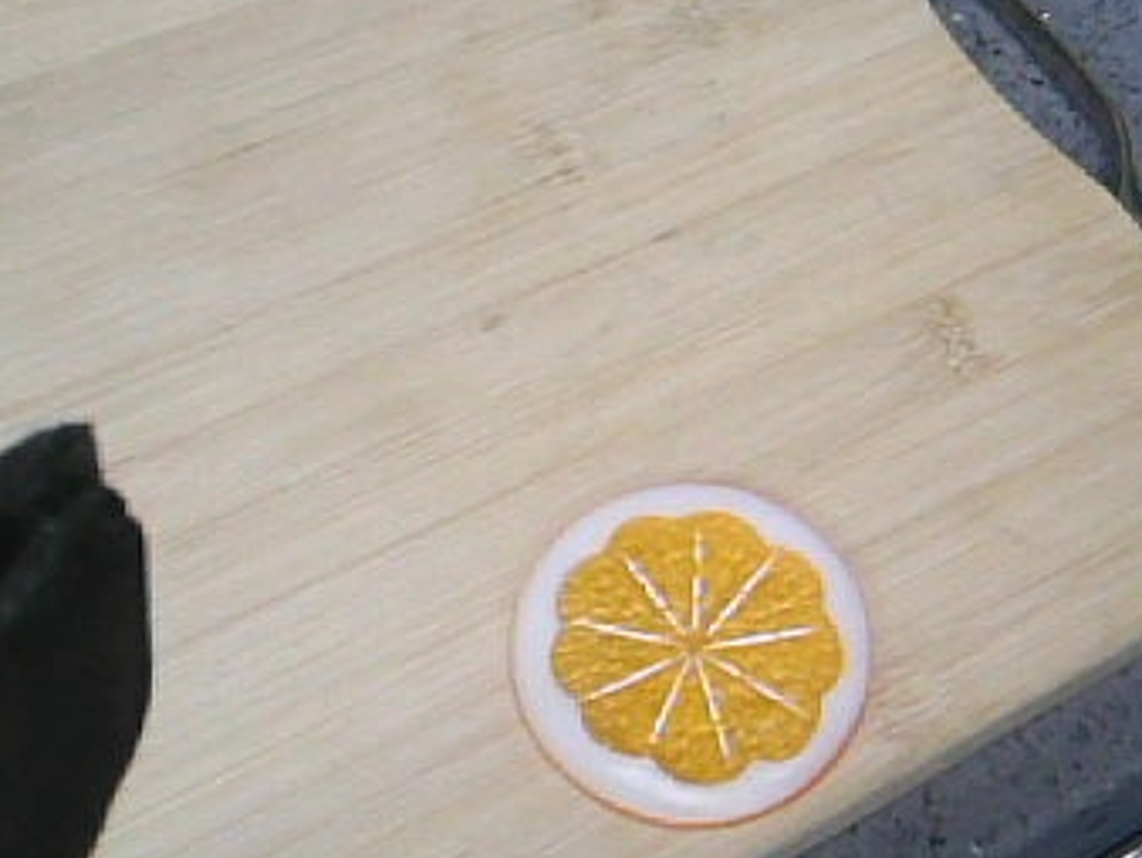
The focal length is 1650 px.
Query: Is the cutting board seen at x=329, y=278 farther from the camera than the orange slice seen at x=690, y=646, or is it the other way around?
Result: cutting board
Query: Grasp planning: width of the orange slice seen at x=690, y=646 in inches? Leave out the unit.
Result: 2.3
Query: Quick check: how far is the cutting board seen at x=329, y=278 from the orange slice seen at x=690, y=646 in inches? Leave out the unit.
Result: 4.0
